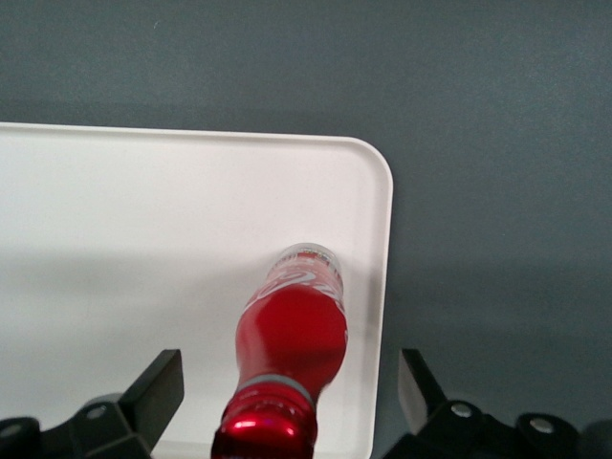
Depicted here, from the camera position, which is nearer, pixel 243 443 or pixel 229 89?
pixel 243 443

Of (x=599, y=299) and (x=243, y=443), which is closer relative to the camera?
(x=243, y=443)

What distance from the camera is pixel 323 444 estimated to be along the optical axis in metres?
0.298

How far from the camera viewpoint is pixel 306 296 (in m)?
0.156

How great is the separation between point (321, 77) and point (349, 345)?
20.3 centimetres

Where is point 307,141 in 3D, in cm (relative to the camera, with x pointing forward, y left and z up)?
(26.9, 0.2, 6.5)

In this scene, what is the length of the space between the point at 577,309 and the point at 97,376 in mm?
384

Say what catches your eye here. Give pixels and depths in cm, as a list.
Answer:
- coke bottle (292, 335): 13.9 cm
- pale pink tray (144, 220): 28.1 cm

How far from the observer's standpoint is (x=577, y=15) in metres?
0.255

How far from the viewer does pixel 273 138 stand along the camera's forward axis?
26.7cm

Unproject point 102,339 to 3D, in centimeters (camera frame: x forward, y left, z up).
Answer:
(29.4, 16.7, -8.8)

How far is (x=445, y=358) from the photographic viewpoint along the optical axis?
0.947 ft

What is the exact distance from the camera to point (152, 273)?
285 millimetres

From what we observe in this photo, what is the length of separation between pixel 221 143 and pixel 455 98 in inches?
6.83

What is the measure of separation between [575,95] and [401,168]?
13.4 cm

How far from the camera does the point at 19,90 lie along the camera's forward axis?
274mm

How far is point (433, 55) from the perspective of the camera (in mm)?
261

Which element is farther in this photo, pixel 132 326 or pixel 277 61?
pixel 132 326
